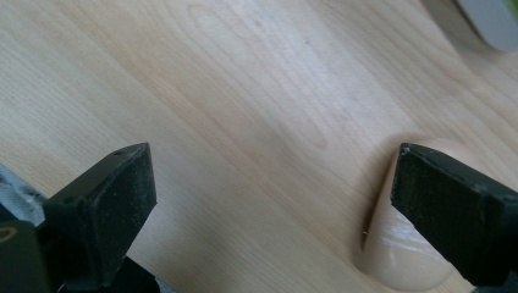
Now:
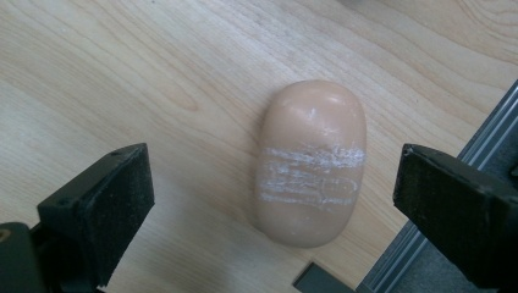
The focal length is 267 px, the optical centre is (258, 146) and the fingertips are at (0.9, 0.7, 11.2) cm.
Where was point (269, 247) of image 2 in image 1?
[363, 287]
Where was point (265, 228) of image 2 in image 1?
[376, 270]
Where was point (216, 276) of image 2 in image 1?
out of view
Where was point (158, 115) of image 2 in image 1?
[288, 147]
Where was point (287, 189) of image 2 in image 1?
[410, 238]
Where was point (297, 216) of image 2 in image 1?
[415, 264]
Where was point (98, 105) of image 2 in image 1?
[235, 130]
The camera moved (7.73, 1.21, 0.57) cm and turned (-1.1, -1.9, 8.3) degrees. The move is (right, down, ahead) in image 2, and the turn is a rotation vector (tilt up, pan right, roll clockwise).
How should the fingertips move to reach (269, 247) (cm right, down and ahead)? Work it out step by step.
In image 1: (363, 287)
Lens distortion: small
Corrected for the turn = (363, 287) rotated by (1.1, 1.9, -8.3) degrees = (391, 265)
Parallax in x = 391 - 269 = 122 px
Pixels from centre = 391 - 258 = 133 px
Depth = (focal length * move right - pixels from centre * move ahead) / parallax = (267 * 7.73 - 133 * 0.57) / 122 = (2063.91 - 75.81) / 122 = 1988.1 / 122 = 16.3 cm
Right of the camera = (x - centre x) * depth / focal length = (269 - 258) * 16.3 / 267 = 0.7 cm
Down from the camera = (y - centre y) * depth / focal length = (247 - 146) * 16.3 / 267 = 6.2 cm
From the fingertips = (right, down, depth) - fingertips = (0.7, 6.2, 16.3) - (0.9, 0.7, 11.2) = (-0.2, 5.5, 5.1) cm
Between the fingers? no
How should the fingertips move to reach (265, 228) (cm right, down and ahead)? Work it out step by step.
In image 1: (376, 270)
Lens distortion: small
Corrected for the turn = (376, 270) rotated by (1.1, 1.9, -8.3) degrees = (402, 247)
Parallax in x = 402 - 265 = 137 px
Pixels from centre = 402 - 258 = 144 px
Depth = (focal length * move right - pixels from centre * move ahead) / parallax = (267 * 7.73 - 144 * 0.57) / 137 = (2063.91 - 82.08) / 137 = 1981.83 / 137 = 14.5 cm
Right of the camera = (x - centre x) * depth / focal length = (265 - 258) * 14.5 / 267 = 0.4 cm
Down from the camera = (y - centre y) * depth / focal length = (228 - 146) * 14.5 / 267 = 4.5 cm
From the fingertips = (right, down, depth) - fingertips = (0.4, 4.5, 14.5) - (0.9, 0.7, 11.2) = (-0.5, 3.8, 3.3) cm
Between the fingers? no
